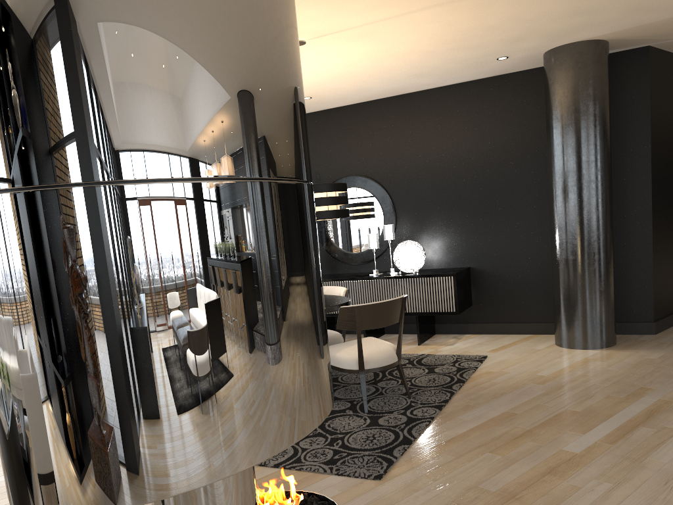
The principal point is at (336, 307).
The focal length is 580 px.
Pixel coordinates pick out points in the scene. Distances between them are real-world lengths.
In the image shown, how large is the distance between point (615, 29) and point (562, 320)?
99.5 inches

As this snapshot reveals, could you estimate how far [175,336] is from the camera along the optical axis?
1.09m

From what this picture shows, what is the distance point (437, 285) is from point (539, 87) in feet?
7.29

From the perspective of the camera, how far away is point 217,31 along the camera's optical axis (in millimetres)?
1121

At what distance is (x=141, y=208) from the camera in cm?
104

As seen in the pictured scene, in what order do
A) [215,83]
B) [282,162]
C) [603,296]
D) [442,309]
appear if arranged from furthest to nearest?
[442,309]
[603,296]
[282,162]
[215,83]

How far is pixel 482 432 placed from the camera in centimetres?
364

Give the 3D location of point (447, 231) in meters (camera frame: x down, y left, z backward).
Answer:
(-0.86, -1.25, -6.51)

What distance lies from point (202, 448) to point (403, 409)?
3.18 metres

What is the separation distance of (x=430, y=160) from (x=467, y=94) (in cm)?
78

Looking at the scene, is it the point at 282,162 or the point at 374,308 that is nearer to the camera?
the point at 282,162

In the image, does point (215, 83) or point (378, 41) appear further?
point (378, 41)

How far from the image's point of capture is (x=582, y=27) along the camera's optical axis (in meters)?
4.64

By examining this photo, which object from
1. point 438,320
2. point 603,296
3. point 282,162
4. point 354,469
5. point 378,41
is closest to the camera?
point 282,162

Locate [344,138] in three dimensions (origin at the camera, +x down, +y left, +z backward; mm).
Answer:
(-2010, -90, -6876)

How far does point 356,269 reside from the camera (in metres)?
7.09

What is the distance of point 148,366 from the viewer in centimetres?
107

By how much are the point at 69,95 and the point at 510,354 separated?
5056mm

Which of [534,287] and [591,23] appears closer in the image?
[591,23]

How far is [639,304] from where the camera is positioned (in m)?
5.77

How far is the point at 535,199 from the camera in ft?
19.8

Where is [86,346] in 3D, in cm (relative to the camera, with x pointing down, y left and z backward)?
(7, 44, -103)

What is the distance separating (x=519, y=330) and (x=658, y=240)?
1602 millimetres
